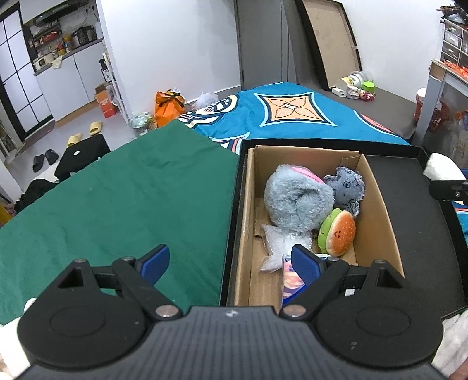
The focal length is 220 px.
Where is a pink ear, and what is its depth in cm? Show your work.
Position in the image: (303, 170)
Endpoints: (292, 166), (322, 179)
Apparent size = sqrt((322 - 292)^2 + (179 - 166)^2) = 33 px
Real size ≈ 4.1 cm
Distance from the camera = focal length * real size / apparent size = 220 * 4.1 / 33 = 27.3 cm
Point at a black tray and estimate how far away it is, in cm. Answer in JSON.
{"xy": [394, 165], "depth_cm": 35.6}
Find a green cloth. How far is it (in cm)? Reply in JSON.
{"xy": [164, 188], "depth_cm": 39.1}
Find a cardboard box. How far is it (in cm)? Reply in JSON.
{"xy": [109, 110], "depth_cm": 164.5}
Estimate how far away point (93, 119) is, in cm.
173.7
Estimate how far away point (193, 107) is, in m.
1.385
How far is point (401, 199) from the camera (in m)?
0.305
